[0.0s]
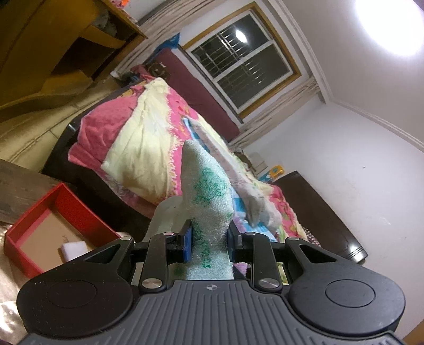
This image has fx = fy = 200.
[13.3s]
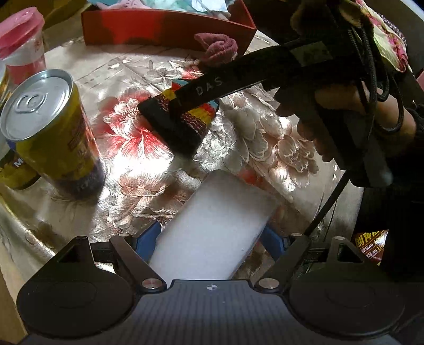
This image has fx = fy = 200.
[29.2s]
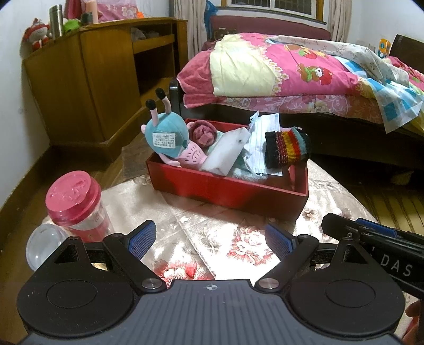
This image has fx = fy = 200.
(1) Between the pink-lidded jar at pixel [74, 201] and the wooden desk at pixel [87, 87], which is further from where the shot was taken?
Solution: The wooden desk.
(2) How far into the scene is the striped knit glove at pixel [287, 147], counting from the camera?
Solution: About 32 centimeters.
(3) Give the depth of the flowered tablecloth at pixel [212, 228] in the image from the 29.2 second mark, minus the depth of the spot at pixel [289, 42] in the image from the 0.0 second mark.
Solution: -216 centimeters.
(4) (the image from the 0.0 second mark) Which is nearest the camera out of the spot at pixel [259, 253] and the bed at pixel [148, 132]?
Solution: The spot at pixel [259, 253].
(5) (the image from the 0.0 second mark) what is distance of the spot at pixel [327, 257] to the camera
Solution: About 7 centimeters.
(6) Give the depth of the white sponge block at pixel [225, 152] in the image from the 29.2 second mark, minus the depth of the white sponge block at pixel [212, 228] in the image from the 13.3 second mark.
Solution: 20 centimeters.
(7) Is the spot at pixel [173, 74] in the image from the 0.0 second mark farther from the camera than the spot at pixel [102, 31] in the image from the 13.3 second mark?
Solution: Yes.
